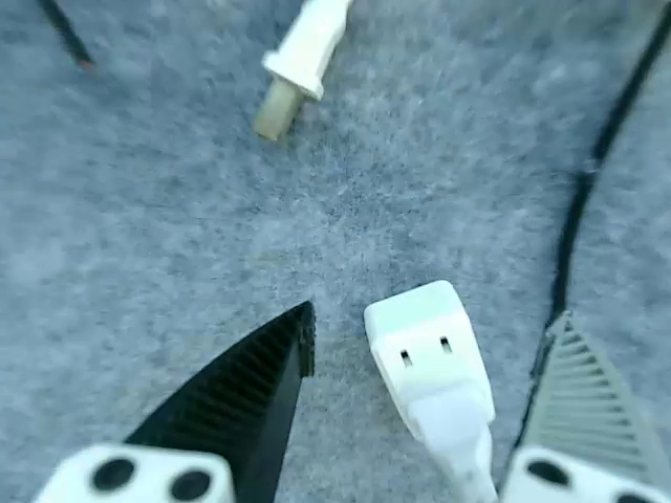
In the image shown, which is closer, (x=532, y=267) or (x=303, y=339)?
(x=303, y=339)

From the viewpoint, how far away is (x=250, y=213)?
141 mm

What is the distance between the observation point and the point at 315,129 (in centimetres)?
13.4

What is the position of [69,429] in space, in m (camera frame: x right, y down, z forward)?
(-0.094, 0.062, 0.168)

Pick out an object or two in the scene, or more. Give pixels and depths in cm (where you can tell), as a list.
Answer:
- white two-prong plug [305,47]: 11.1 cm
- black cable [581,188]
- white outlet socket [426,352]: 12.6 cm
- grey carpet [158,209]: 14.0 cm

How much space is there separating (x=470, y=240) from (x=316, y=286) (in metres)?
0.050

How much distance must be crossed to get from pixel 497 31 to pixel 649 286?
0.306 ft

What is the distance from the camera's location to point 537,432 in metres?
0.083

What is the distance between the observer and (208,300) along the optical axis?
0.493 ft

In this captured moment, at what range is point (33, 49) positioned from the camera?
0.126m

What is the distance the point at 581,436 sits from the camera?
0.082 metres

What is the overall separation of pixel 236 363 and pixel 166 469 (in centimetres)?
3.3

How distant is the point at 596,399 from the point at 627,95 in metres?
0.088

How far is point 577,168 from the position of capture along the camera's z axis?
0.453 ft

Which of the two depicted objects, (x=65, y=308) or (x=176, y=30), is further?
(x=65, y=308)

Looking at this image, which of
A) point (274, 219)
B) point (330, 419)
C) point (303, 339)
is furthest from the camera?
point (330, 419)

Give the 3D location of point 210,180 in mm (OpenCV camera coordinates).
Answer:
(-37, -21, 138)

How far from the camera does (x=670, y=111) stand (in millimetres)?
133
